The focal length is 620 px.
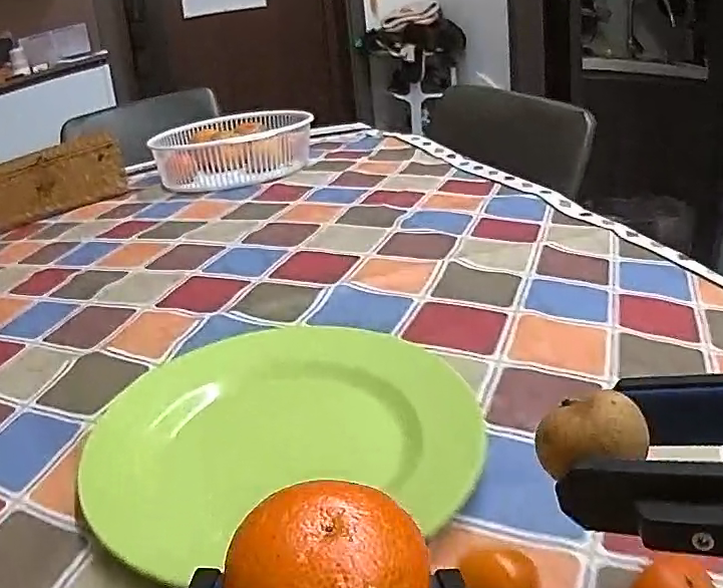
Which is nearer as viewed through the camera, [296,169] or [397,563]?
[397,563]

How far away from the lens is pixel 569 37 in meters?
1.877

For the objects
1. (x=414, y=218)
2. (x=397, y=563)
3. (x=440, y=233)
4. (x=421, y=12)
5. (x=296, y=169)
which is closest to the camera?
(x=397, y=563)

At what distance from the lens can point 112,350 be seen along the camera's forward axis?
0.452 metres

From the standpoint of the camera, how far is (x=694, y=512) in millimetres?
104

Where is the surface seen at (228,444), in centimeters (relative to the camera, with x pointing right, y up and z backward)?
(-7.5, -8.3, -33.2)

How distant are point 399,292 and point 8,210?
2.251ft

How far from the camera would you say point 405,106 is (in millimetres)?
2262

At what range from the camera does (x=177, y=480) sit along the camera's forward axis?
305mm

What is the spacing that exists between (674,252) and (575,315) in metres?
0.193

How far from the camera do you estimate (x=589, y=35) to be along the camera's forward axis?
7.908 ft

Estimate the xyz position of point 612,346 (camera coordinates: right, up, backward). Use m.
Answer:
(0.178, -0.031, -0.414)

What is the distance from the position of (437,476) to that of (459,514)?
2.2 cm

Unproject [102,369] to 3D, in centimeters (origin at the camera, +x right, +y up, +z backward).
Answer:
(-19.2, -5.1, -42.9)

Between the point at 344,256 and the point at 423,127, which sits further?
the point at 423,127

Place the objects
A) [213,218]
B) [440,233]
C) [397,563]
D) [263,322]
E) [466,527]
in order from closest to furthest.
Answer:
1. [397,563]
2. [466,527]
3. [263,322]
4. [440,233]
5. [213,218]

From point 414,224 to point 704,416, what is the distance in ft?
1.754

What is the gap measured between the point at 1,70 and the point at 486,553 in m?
2.107

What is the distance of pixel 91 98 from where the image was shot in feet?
5.799

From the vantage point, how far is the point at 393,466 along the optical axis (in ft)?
1.005

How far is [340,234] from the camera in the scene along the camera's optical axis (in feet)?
2.124

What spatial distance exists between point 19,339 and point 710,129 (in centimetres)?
153.1

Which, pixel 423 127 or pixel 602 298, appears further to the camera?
pixel 423 127
